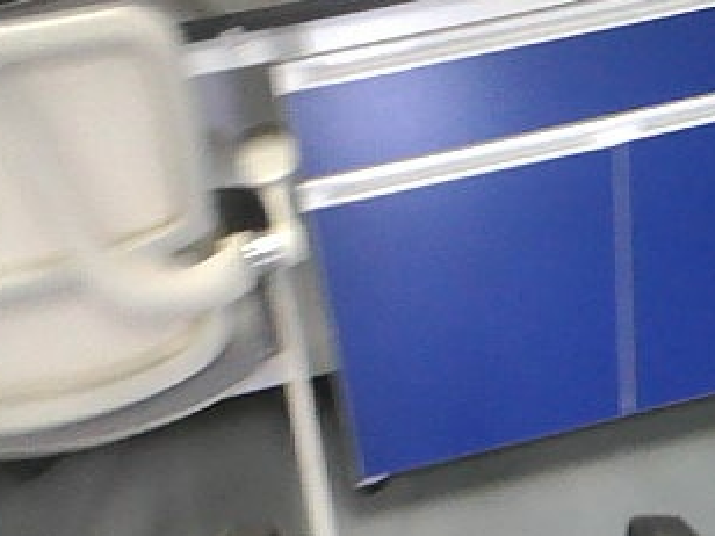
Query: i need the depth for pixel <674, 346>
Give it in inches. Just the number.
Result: 60.7
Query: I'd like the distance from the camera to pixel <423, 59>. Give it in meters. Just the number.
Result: 1.280
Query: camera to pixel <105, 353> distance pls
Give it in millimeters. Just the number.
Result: 1194
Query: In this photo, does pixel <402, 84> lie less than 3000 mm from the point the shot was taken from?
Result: yes
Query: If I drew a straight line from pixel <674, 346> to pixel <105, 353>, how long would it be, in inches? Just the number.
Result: 30.3
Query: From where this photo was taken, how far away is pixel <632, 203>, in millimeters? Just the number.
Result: 1415
